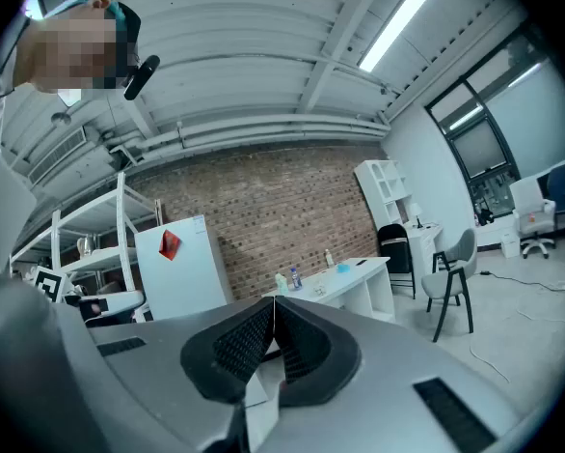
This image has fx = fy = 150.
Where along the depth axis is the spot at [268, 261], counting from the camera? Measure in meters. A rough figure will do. 1.50 m
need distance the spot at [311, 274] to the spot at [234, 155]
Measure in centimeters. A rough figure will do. 169 cm
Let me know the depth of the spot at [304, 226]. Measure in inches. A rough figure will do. 66 in
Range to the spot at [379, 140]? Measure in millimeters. 2476 mm
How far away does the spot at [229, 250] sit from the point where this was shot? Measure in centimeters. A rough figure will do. 142 cm
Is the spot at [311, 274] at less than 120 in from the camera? Yes
